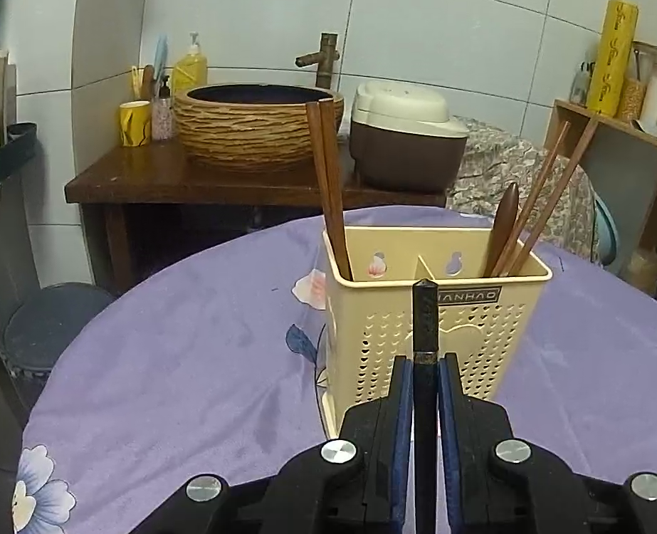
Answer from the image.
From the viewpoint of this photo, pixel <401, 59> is 113.2 cm away.
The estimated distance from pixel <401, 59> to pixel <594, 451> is 112.3 cm.
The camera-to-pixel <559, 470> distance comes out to 6.3 cm.
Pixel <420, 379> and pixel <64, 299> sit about 99.1 cm from each other.
